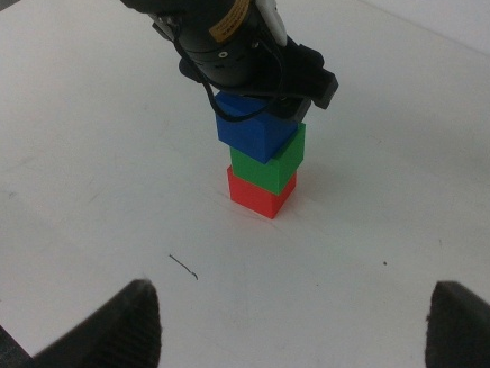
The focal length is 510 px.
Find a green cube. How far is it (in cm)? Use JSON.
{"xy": [270, 174], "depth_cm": 45.0}
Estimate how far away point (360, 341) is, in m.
0.433
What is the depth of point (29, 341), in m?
0.434
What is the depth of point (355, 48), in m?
0.671
